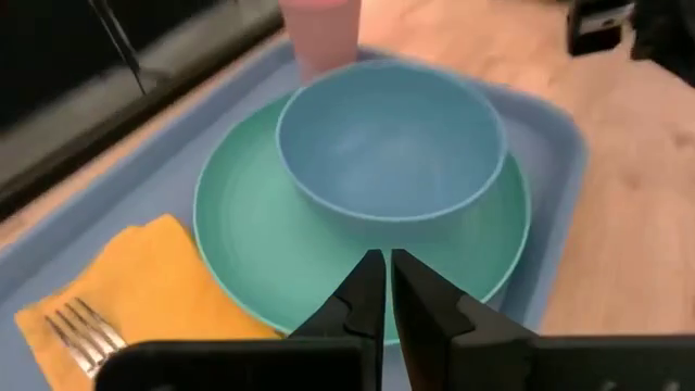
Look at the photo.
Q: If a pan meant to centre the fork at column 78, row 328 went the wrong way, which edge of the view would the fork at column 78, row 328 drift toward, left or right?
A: left
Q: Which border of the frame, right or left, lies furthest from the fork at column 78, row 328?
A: right
